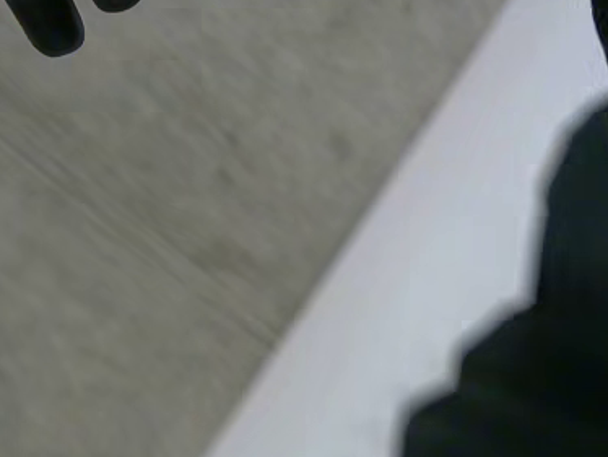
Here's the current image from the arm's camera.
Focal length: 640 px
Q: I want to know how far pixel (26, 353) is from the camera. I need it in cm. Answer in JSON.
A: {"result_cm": 56.7}
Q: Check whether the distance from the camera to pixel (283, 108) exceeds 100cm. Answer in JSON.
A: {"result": false}
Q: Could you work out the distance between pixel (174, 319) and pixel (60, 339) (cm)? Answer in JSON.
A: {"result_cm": 10.3}
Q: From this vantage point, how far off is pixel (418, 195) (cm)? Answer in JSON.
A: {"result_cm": 60.1}
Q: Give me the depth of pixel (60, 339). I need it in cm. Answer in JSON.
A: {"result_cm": 57.9}
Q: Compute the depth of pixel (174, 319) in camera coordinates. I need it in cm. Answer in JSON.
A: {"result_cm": 61.9}
